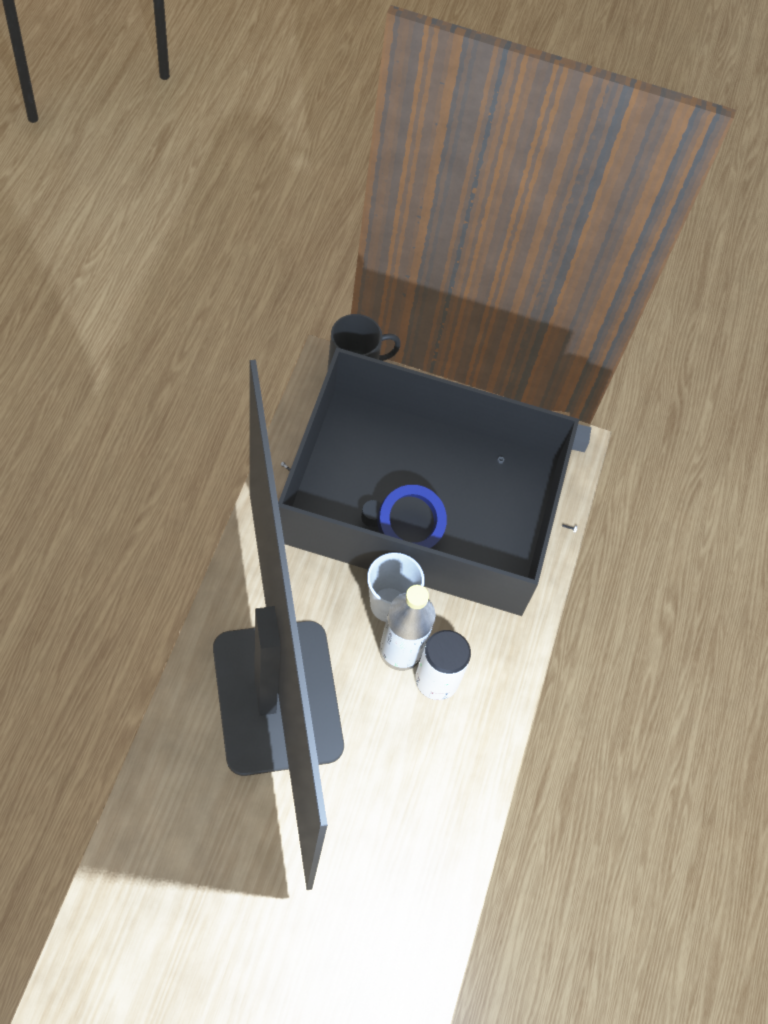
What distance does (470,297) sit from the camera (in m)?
2.454

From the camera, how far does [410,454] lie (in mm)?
2016

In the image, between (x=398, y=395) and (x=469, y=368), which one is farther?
(x=469, y=368)

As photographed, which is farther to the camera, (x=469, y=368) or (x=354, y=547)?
(x=469, y=368)

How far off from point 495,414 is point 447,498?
0.510 ft

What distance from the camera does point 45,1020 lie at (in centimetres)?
158.2

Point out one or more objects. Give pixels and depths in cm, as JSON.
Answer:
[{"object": "monitor", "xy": [278, 670], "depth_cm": 162.7}, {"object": "bottle", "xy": [407, 629], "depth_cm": 171.2}]

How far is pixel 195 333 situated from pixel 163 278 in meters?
0.184

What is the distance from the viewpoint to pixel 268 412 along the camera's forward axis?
2925mm

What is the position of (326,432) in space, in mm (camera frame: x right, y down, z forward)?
(-94, -130, 2020)

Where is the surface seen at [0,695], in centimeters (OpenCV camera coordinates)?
(-79.3, 37.9, 255.1)

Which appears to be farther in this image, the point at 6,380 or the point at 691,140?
the point at 6,380

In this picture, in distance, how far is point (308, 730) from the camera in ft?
4.371

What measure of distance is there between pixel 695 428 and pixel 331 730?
5.195ft

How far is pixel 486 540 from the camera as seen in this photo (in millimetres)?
1957

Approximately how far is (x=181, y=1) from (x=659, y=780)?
98.75 inches

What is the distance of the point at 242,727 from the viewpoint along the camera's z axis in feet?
5.816

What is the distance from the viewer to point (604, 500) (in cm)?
290.3
